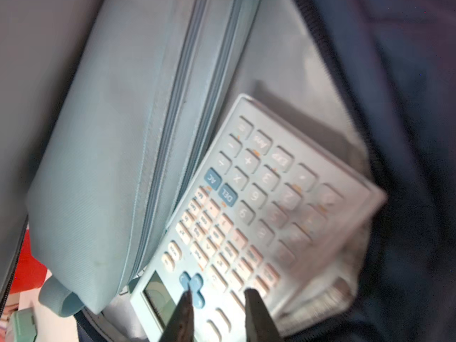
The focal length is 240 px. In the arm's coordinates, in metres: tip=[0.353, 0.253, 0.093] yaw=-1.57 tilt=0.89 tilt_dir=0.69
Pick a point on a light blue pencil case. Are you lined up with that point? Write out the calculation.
Light blue pencil case: pixel (120, 161)
Where the gripper would land if lowered straight down: (264, 286)
Gap right in the image ≈ -0.061 m
Gap up in the image ≈ 0.059 m
Image right, in the arm's axes = (cos(yaw), sin(yaw)) = (cos(-1.57), sin(-1.57)) = (0.001, -1.000)
Image up, in the arm's axes = (-sin(yaw), cos(yaw)) = (1.000, 0.001)
Move = gap right * image right + gap up * image up = -0.061 * (0.001, -1.000) + 0.059 * (1.000, 0.001) = (0.059, 0.061) m
Target = tip + move = (0.353, 0.253) + (0.059, 0.061) = (0.412, 0.314) m
Distance to move = sqrt(0.059^2 + 0.061^2) = 0.085 m
Lined up (within 0.02 m)? 0.085 >= 0.02, so no
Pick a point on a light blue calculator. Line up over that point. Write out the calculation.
Light blue calculator: pixel (260, 220)
Where the gripper would land if lowered straight down: (264, 286)
Gap right in the image ≈ -0.001 m
Gap up in the image ≈ 0.030 m
Image right, in the arm's axes = (cos(yaw), sin(yaw)) = (cos(-1.57), sin(-1.57)) = (0.001, -1.000)
Image up, in the arm's axes = (-sin(yaw), cos(yaw)) = (1.000, 0.001)
Move = gap right * image right + gap up * image up = -0.001 * (0.001, -1.000) + 0.030 * (1.000, 0.001) = (0.030, 0.001) m
Target = tip + move = (0.353, 0.253) + (0.030, 0.001) = (0.383, 0.254) m
Distance to move = sqrt(0.030^2 + 0.001^2) = 0.030 m
Already lined up (within 0.02 m)? 0.030 >= 0.02, so no
